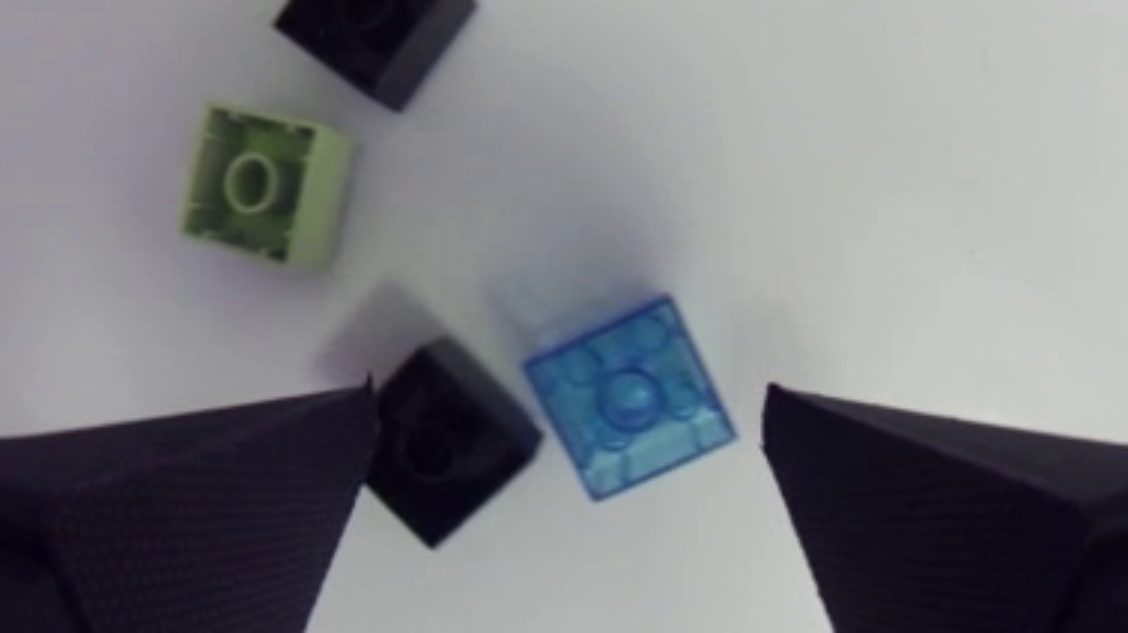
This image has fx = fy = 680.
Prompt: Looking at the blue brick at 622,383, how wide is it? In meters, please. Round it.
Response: That'd be about 0.03 m.

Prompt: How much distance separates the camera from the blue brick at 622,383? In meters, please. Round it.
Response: Close to 0.13 m.

